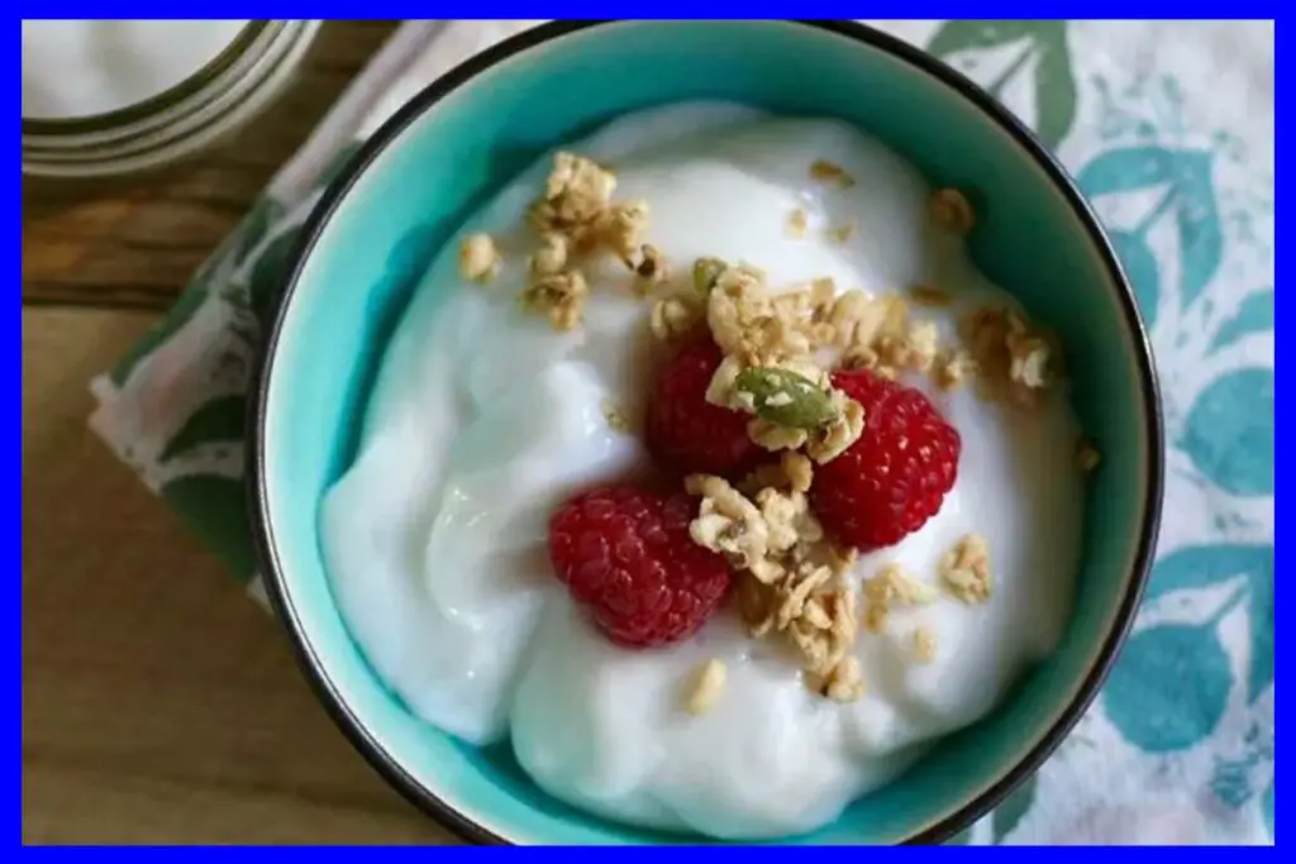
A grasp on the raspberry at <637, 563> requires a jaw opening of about 1.9cm.
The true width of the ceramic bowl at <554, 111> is 11.8cm.
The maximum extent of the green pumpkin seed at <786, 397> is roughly 1.3cm.
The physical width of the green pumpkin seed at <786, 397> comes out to 0.7cm.
